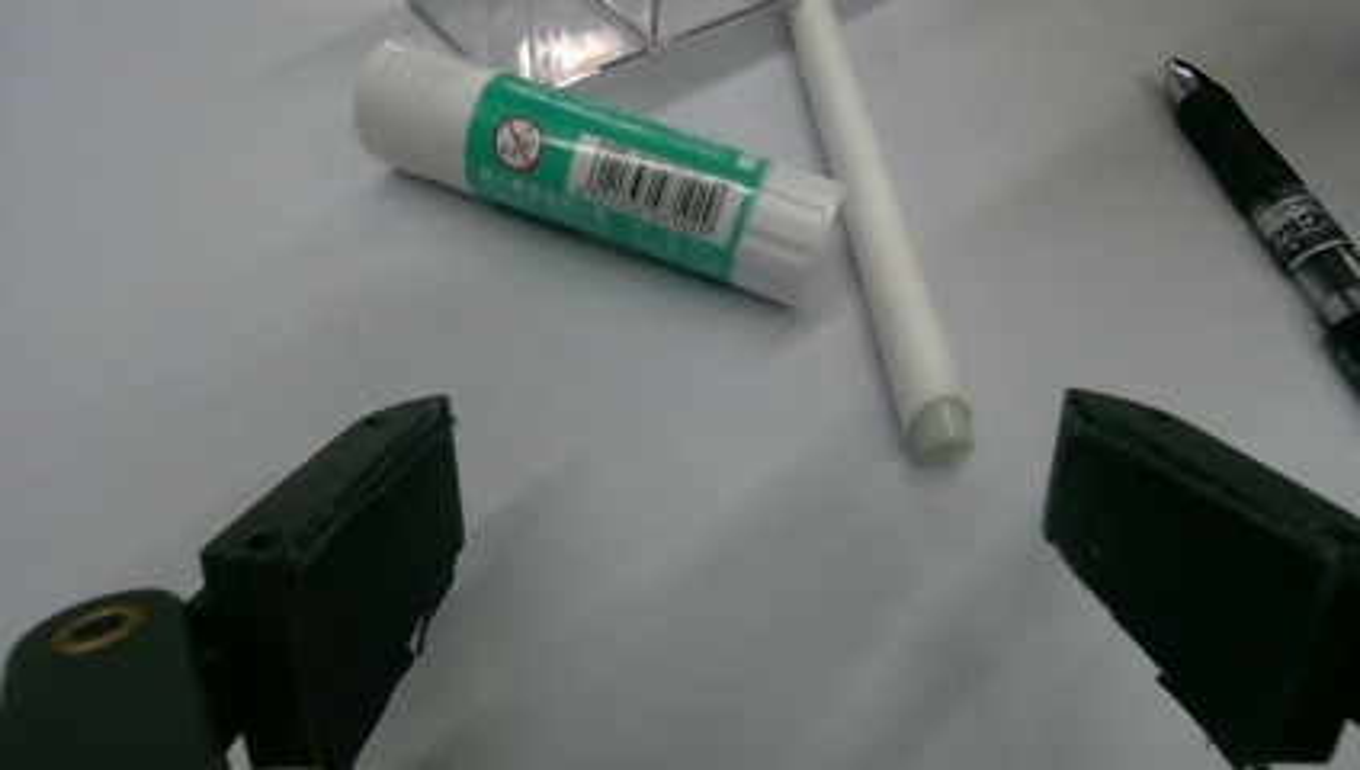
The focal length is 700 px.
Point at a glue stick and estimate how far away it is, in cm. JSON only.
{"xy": [601, 168], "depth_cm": 13.0}
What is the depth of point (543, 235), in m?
0.148
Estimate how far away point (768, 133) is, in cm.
17.2
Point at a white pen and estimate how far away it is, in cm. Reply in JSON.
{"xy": [880, 242], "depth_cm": 14.4}
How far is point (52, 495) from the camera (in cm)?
11.1
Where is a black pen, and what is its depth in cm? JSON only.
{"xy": [1284, 216], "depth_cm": 15.8}
